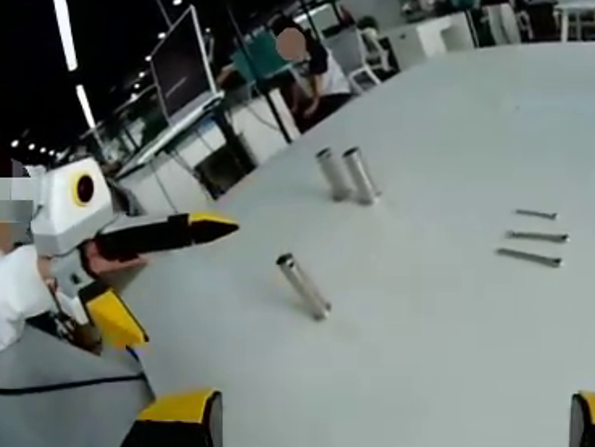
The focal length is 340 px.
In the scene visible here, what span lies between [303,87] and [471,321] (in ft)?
7.791

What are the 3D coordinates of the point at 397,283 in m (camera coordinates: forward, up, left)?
(0.260, -0.047, -0.078)

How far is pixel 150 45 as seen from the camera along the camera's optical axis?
418.3cm

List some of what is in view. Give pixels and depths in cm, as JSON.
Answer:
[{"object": "lone pin", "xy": [303, 286], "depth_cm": 25.4}]

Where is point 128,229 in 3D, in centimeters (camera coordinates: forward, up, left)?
(28.2, -0.3, 15.3)

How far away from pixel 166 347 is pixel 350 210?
26.4cm

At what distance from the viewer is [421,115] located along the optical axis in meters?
0.554

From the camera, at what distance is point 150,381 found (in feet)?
1.044

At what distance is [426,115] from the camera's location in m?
0.542

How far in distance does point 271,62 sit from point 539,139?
175.8 centimetres

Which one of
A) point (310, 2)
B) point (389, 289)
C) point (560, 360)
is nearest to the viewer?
point (560, 360)

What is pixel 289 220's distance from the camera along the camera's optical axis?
44.6cm

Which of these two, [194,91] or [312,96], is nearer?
[194,91]

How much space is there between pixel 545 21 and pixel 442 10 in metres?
1.373

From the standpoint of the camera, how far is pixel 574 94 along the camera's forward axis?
0.378m

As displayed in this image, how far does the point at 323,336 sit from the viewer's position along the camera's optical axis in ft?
0.831

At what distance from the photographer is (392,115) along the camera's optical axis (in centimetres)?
61.8

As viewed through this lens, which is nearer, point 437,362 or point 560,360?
point 560,360
